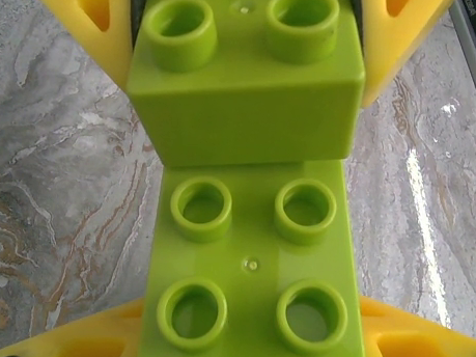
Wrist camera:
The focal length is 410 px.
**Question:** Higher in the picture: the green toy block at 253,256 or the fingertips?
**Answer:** The green toy block at 253,256

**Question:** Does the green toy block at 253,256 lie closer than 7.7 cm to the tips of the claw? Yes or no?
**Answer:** Yes

